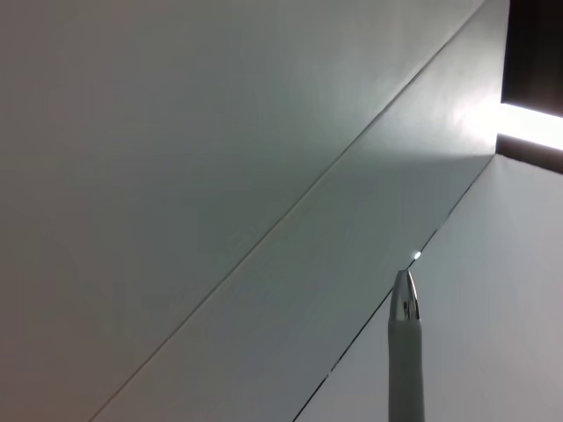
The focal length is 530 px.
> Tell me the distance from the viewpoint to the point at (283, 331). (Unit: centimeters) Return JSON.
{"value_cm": 75.6}
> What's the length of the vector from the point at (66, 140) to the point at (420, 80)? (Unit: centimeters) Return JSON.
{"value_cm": 58.6}
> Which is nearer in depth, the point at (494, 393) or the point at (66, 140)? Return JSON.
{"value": "point at (66, 140)"}
